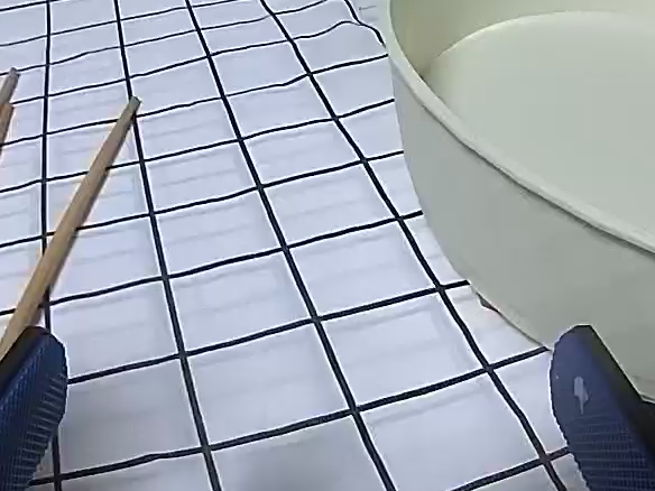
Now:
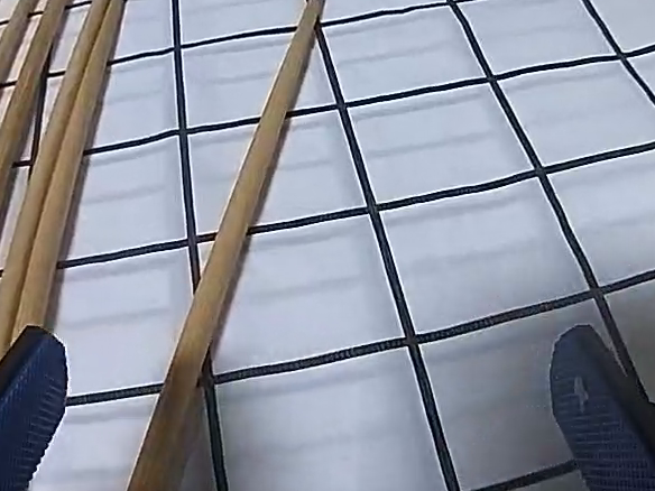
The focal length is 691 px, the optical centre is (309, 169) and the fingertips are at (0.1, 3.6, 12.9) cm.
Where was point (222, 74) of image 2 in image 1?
[70, 148]
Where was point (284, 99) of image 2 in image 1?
[106, 159]
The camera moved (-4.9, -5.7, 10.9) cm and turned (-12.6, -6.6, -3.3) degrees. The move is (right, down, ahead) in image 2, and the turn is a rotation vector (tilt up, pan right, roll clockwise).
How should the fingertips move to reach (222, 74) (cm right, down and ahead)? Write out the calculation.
Match in image 1: (70, 148)
Lens distortion: small
With the camera's turn undone = (70, 148) rotated by (12.6, 6.6, 3.3) degrees = (156, -16)
Shift in y = -16 - 74 = -90 px
Pixels from centre = -16 - 169 = -185 px
Depth = (focal length * move down - pixels from centre * move ahead) / shift = (691 * (-5.7) - (-185) * 10.9) / (-90) = (-3938.7 - (-2016.5)) / (-90) = -1922.2 / (-90) = 21.4 cm
Right of the camera = (x - centre x) * depth / focal length = (222 - 309) * 21.4 / 691 = -2.7 cm
Down from the camera = (y - centre y) * depth / focal length = (74 - 169) * 21.4 / 691 = -2.9 cm
Offset = (right, down, depth) - fingertips = (-2.7, -2.9, 21.4) - (0.1, 3.6, 12.9) = (-2.8, -6.5, 8.5) cm
Between the fingers? no
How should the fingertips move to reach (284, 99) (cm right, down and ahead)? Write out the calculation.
Match in image 1: (106, 159)
Lens distortion: small
With the camera's turn undone = (106, 159) rotated by (12.6, 6.6, 3.3) degrees = (191, -3)
Shift in y = -3 - 99 = -102 px
Pixels from centre = -3 - 169 = -172 px
Depth = (focal length * move down - pixels from centre * move ahead) / shift = (691 * (-5.7) - (-172) * 10.9) / (-102) = (-3938.7 - (-1874.8)) / (-102) = -2063.9 / (-102) = 20.2 cm
Right of the camera = (x - centre x) * depth / focal length = (284 - 309) * 20.2 / 691 = -0.7 cm
Down from the camera = (y - centre y) * depth / focal length = (99 - 169) * 20.2 / 691 = -2.0 cm
Offset = (right, down, depth) - fingertips = (-0.7, -2.0, 20.2) - (0.1, 3.6, 12.9) = (-0.8, -5.6, 7.3) cm
Between the fingers? no
